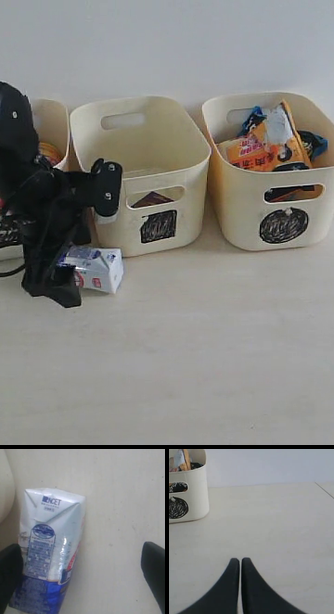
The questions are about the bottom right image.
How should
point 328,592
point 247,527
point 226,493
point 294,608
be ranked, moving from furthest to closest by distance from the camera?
1. point 226,493
2. point 247,527
3. point 328,592
4. point 294,608

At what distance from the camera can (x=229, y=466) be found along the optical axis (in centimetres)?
61.2

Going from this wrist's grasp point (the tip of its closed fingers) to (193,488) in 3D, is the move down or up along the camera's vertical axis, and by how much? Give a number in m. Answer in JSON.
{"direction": "up", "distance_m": 0.132}

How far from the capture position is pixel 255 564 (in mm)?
349

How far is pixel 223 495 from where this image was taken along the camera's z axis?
23.73 inches

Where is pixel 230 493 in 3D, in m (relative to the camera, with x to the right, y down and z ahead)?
(-0.077, -0.142, 0.619)

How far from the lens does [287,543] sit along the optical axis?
399 mm

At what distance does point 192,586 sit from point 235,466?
1.509 feet

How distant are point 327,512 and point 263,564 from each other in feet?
0.929

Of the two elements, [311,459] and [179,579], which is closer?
[179,579]

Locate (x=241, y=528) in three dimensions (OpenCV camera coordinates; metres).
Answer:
(-0.025, -0.007, 0.443)

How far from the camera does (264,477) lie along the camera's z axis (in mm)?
655

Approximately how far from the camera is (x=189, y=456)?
0.492 metres

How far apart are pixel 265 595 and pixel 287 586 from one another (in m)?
0.252

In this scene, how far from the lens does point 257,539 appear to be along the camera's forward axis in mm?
410

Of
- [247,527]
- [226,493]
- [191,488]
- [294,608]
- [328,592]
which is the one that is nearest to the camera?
[294,608]

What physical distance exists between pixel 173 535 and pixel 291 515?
325mm

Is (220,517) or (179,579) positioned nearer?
(179,579)

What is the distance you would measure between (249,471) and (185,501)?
0.304 meters

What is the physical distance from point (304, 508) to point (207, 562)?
13.16 inches

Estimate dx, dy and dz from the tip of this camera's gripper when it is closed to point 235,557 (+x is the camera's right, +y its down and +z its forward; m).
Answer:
(-0.027, 0.028, 0.242)

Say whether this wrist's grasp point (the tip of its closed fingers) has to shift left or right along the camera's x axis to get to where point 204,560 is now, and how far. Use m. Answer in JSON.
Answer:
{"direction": "left", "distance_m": 0.092}

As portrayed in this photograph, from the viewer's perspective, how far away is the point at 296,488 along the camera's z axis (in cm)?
65.6

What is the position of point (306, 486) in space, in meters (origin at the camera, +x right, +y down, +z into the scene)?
(0.212, -0.174, 0.665)

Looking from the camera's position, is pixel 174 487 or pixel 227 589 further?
pixel 174 487

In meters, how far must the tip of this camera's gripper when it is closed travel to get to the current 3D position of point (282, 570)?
0.231

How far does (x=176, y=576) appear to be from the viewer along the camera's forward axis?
32.4cm
